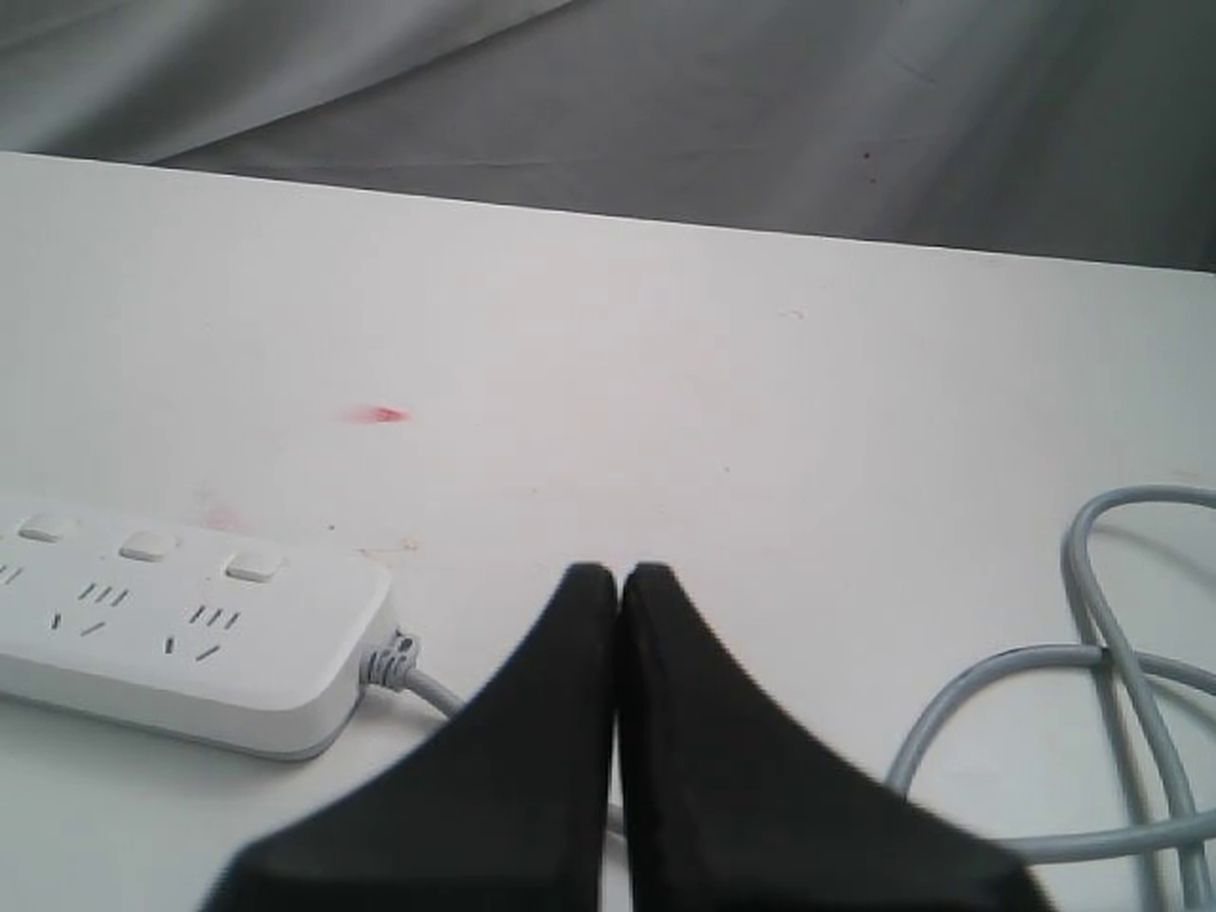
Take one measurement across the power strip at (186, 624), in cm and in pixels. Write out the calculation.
Real size ≈ 7.3 cm
Endpoints: (167, 731), (203, 531)
Size in the image = √((203 − 167)² + (731 − 531)²) = 203 px
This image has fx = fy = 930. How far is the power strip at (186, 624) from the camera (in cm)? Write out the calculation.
Depth = focal length × real size / size in the image = 930 × 7.3 / 203 = 33.4 cm
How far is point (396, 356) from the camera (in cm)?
51.9
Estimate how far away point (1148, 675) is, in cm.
35.1
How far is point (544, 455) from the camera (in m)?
0.449
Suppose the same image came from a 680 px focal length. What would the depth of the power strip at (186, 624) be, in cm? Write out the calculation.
Depth = focal length × real size / size in the image = 680 × 7.3 / 203 = 24.5 cm
